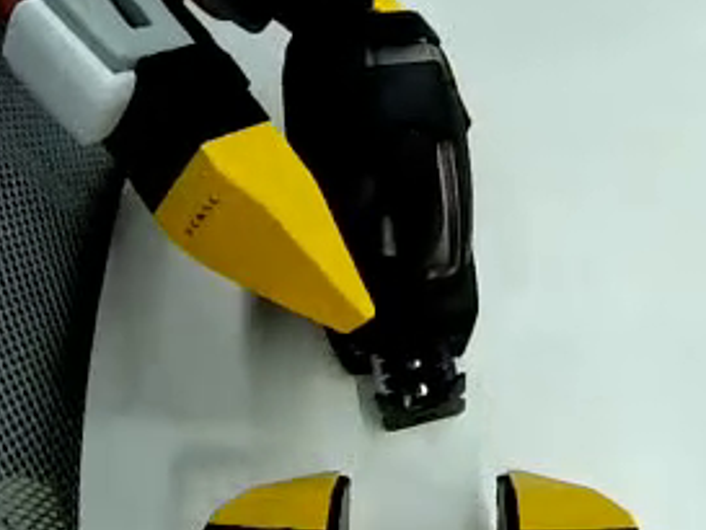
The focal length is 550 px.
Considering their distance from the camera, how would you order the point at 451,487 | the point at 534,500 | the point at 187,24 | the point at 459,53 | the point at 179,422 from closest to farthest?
the point at 534,500, the point at 187,24, the point at 451,487, the point at 179,422, the point at 459,53

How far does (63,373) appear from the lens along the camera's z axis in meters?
0.196

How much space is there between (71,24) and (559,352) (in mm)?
164

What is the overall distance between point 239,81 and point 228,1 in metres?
0.077

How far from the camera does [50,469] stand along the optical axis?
17.1cm

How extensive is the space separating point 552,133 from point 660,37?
0.131 metres

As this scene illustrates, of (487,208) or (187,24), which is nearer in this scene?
(187,24)

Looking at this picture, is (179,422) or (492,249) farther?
(492,249)

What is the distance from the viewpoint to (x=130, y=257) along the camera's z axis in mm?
210

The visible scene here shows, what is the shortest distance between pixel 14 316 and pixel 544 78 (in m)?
0.265

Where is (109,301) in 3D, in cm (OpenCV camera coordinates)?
(-9.5, 1.6, 19.8)

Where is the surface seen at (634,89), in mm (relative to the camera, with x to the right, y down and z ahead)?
(143, -88, 243)

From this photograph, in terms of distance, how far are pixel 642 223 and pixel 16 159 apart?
26.1 centimetres

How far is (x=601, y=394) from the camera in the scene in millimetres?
156

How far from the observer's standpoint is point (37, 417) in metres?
0.177

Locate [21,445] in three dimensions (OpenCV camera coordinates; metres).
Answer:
(-0.122, 0.068, 0.166)

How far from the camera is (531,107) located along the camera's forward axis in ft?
0.783

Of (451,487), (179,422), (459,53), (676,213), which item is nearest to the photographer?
(451,487)

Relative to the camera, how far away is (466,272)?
14.0cm

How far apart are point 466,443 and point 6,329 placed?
169 mm

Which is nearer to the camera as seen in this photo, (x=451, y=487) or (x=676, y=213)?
(x=451, y=487)

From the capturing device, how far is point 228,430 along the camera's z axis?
0.164 m

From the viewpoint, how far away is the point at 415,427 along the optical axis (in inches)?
6.23
